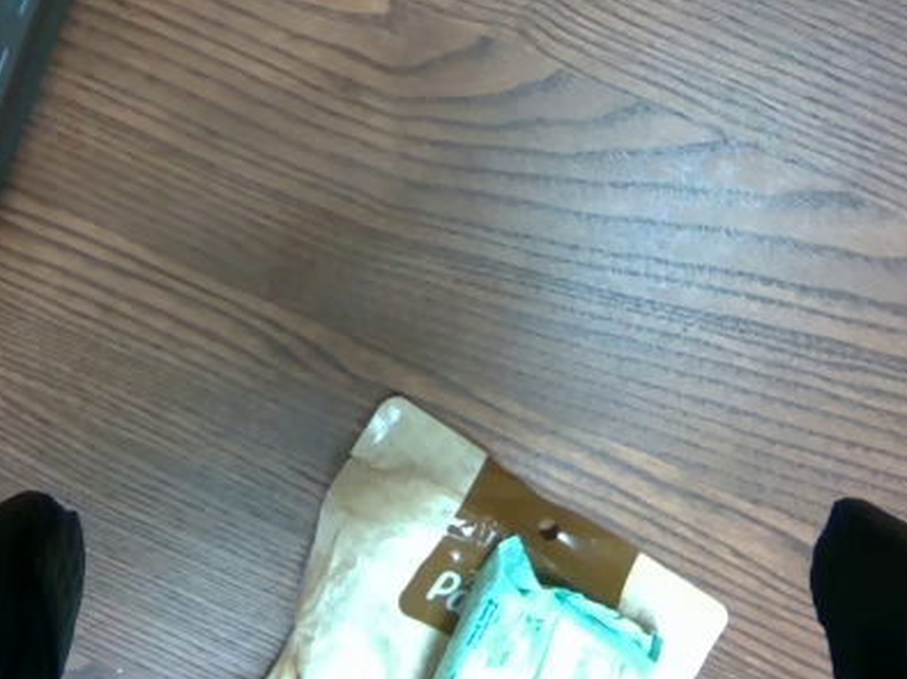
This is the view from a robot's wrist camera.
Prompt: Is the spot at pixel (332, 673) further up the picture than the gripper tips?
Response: No.

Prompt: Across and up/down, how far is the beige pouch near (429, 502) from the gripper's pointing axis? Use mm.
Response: Move 1mm left and 117mm down.

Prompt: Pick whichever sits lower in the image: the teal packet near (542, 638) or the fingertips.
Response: In the image, the teal packet near (542, 638) appears lower than the fingertips.

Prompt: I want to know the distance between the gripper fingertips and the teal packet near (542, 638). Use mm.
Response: About 180mm straight-line.

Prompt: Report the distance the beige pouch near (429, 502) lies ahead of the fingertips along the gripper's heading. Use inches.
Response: 5.2in from the fingertips.

